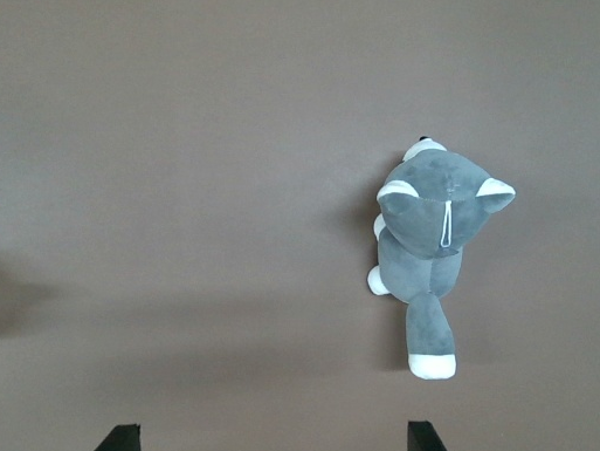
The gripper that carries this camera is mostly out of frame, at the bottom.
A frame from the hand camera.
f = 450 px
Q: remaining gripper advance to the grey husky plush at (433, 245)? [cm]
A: I'd say 32 centimetres.
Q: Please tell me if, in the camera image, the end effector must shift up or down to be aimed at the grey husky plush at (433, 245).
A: The answer is up.
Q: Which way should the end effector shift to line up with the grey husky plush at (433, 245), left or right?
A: Right, I think.
